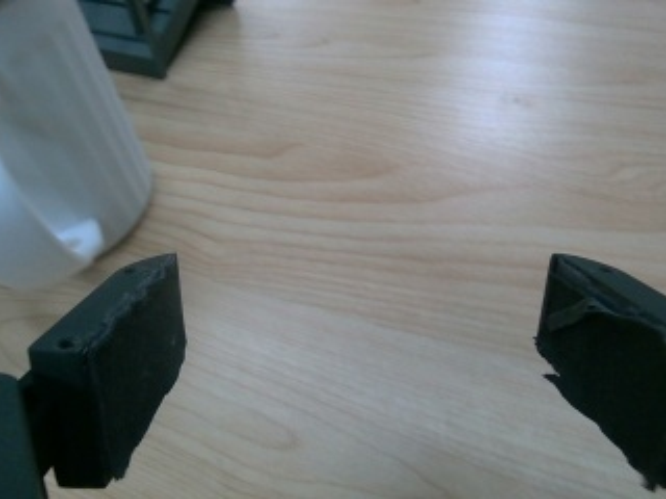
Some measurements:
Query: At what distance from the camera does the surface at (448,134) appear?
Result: 8.9 in
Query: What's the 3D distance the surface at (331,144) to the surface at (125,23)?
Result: 6.2 in
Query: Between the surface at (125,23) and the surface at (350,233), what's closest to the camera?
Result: The surface at (350,233)
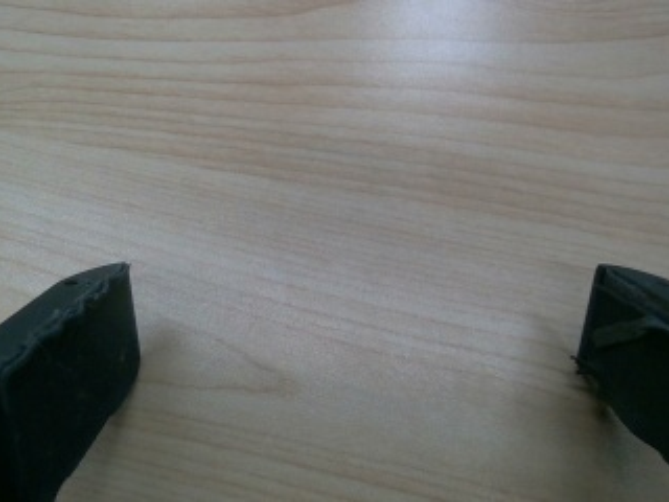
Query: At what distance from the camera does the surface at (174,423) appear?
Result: 3.5 in
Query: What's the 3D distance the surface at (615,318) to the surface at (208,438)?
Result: 3.0 in
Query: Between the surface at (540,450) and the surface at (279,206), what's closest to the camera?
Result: The surface at (540,450)
